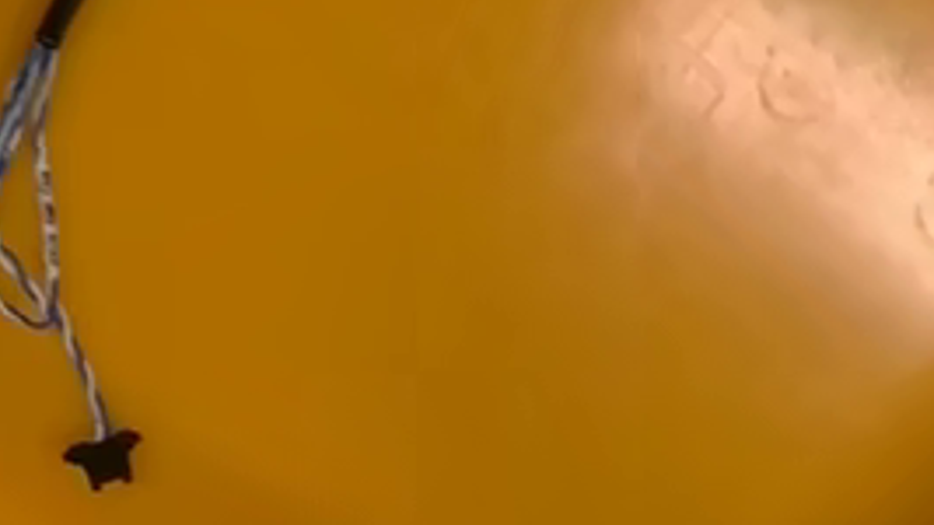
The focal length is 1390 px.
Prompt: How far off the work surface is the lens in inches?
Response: Approximately 10.3 in

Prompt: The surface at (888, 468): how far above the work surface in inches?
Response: Approximately 0.0 in

